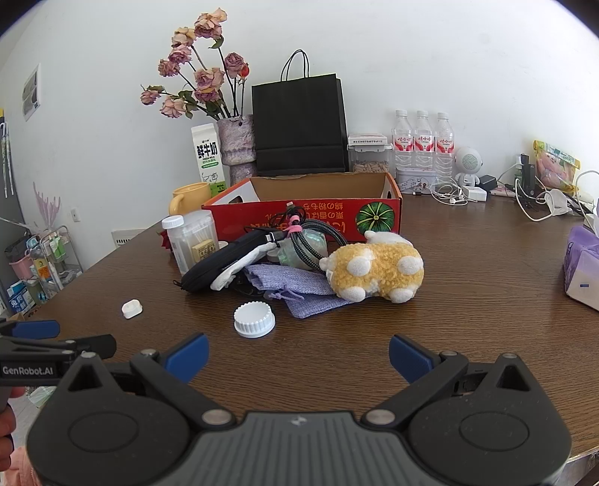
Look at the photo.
If a label said the white ribbed lid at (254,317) is shorter than the yellow plush toy, would the label be inaccurate?
A. no B. yes
A
If this photo were flipped horizontally, which side of the white ribbed lid would the yellow plush toy appear on, left or right?
A. left B. right
A
Which of the yellow plush toy or the white ribbed lid would need the larger backdrop to be photographed in full?
A. the white ribbed lid B. the yellow plush toy
B
With x increasing toward the image's left edge, which of the yellow plush toy or the white ribbed lid has the larger x?
A. the white ribbed lid B. the yellow plush toy
A
